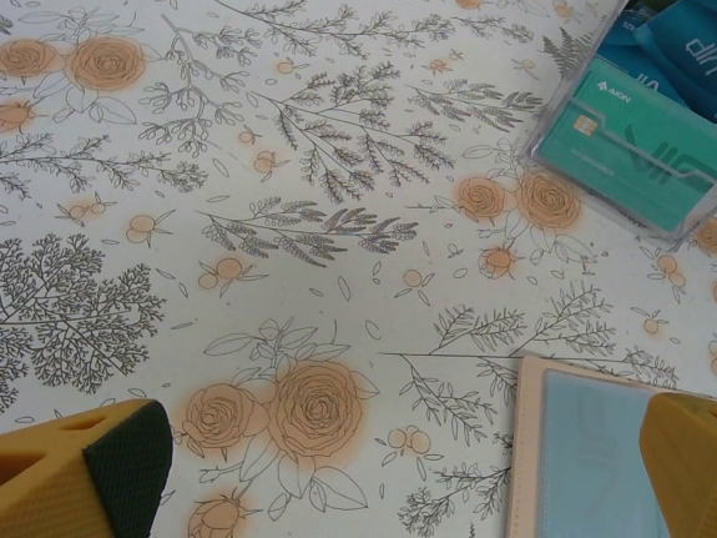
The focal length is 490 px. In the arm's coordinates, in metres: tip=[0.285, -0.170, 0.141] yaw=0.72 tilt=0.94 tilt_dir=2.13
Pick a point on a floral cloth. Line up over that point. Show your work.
Floral cloth: pixel (278, 231)
Where the gripper would land: (341, 462)
Gap right in the picture ≈ -0.036 m
Gap up in the picture ≈ 0.106 m
Picture right, in the arm's axes = (cos(yaw), sin(yaw)) = (cos(0.72), sin(0.72)) = (0.752, 0.659)
Picture up, in the arm's axes = (-sin(yaw), cos(yaw)) = (-0.659, 0.752)
Move = gap right × picture right + gap up × picture up = -0.036 × (0.752, 0.659) + 0.106 × (-0.659, 0.752) = (-0.097, 0.056) m
Goal = tip + move = (0.285, -0.170) + (-0.097, 0.056) = (0.188, -0.114) m
Length of the move = √((-0.097)² + 0.056²) = 0.112 m
Already lined up (within 0.02 m)? 0.112 ≥ 0.02, so no
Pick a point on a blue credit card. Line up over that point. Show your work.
Blue credit card: pixel (688, 38)
Where the gripper would land: (341, 462)
Gap right in the picture ≈ 0.158 m
Gap up in the picture ≈ 0.188 m
Picture right, in the arm's axes = (cos(yaw), sin(yaw)) = (cos(0.72), sin(0.72)) = (0.752, 0.659)
Picture up, in the arm's axes = (-sin(yaw), cos(yaw)) = (-0.659, 0.752)
Move = gap right × picture right + gap up × picture up = 0.158 × (0.752, 0.659) + 0.188 × (-0.659, 0.752) = (-0.005, 0.245) m
Goal = tip + move = (0.285, -0.170) + (-0.005, 0.245) = (0.280, 0.075) m
Length of the move = √((-0.005)² + 0.245²) = 0.245 m
Already lined up (within 0.02 m)? 0.245 ≥ 0.02, so no
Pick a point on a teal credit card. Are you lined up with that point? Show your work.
Teal credit card: pixel (630, 144)
Where the gripper would land: (341, 462)
Gap right in the picture ≈ 0.148 m
Gap up in the picture ≈ 0.156 m
Picture right, in the arm's axes = (cos(yaw), sin(yaw)) = (cos(0.72), sin(0.72)) = (0.752, 0.659)
Picture up, in the arm's axes = (-sin(yaw), cos(yaw)) = (-0.659, 0.752)
Move = gap right × picture right + gap up × picture up = 0.148 × (0.752, 0.659) + 0.156 × (-0.659, 0.752) = (0.008, 0.215) m
Goal = tip + move = (0.285, -0.170) + (0.008, 0.215) = (0.293, 0.045) m
Length of the move = √(0.008² + 0.215²) = 0.215 m
Lined up (within 0.02 m)? 0.215 ≥ 0.02, so no
